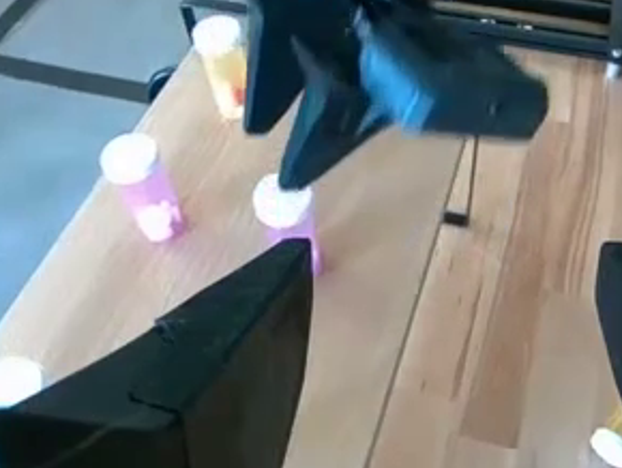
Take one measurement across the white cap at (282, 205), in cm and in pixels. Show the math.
Physical size ~ 2.6 cm
Endpoints: (253, 192), (304, 215)
Size in pixels = sqrt((304 - 253)**2 + (215 - 192)**2) = 56 px
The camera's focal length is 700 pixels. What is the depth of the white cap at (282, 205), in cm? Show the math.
Depth = focal length * physical size / size in pixels = 700 * 2.6 / 56 = 32.5 cm
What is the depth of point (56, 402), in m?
0.059
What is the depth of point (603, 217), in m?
0.547
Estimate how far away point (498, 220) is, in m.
0.548
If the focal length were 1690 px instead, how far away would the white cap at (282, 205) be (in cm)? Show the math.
Depth = focal length * physical size / size in pixels = 1690 * 2.6 / 56 = 78.5 cm
